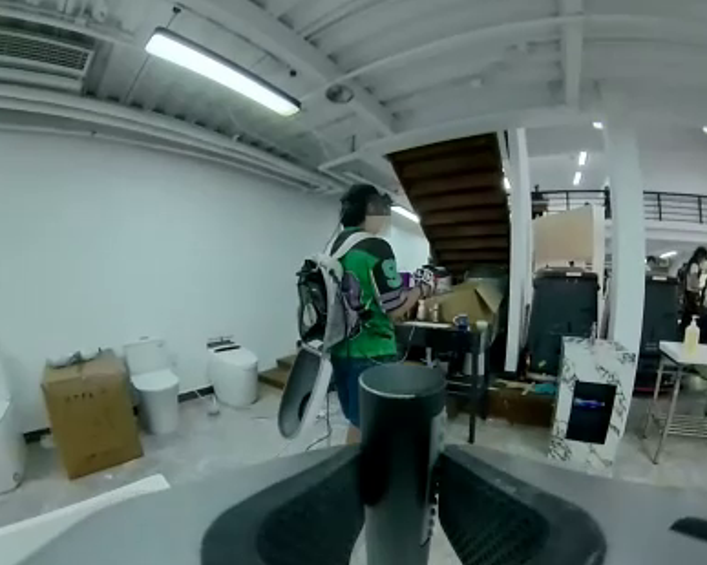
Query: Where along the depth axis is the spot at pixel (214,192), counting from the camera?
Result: It's about 2917 millimetres away.
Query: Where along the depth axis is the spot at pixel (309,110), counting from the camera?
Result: It's about 2595 millimetres away.
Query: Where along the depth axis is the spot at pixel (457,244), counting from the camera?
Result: It's about 4010 millimetres away.
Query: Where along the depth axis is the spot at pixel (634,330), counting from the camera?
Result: It's about 1368 millimetres away.
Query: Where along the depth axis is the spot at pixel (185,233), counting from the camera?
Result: It's about 2676 millimetres away.
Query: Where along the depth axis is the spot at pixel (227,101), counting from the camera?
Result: It's about 2386 millimetres away.
